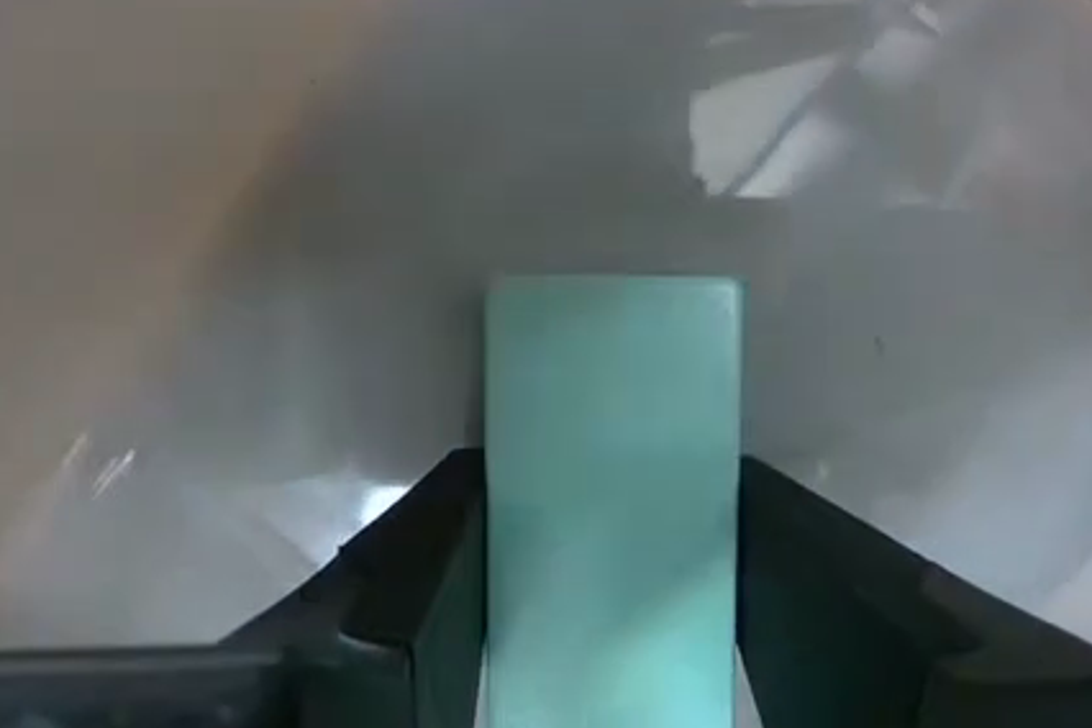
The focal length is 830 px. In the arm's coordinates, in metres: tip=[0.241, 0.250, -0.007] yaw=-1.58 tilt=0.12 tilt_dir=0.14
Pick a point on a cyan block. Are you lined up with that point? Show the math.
Cyan block: pixel (611, 501)
Going straight down, the gripper lands at: (628, 497)
Error right in the image: about -0.003 m
Error up in the image: about 0.005 m
Image right, in the arm's axes = (cos(yaw), sin(yaw)) = (cos(-1.58), sin(-1.58)) = (-0.009, -1.000)
Image up, in the arm's axes = (-sin(yaw), cos(yaw)) = (1.000, -0.009)
Move = error right * image right + error up * image up = -0.003 * (-0.009, -1.000) + 0.005 * (1.000, -0.009) = (0.005, 0.003) m
New position = tip + move = (0.241, 0.250) + (0.005, 0.003) = (0.246, 0.253) m
Length of the move = sqrt(0.005^2 + 0.003^2) = 0.006 m
Lined up (within 0.02 m)? 0.006 < 0.02, so yes
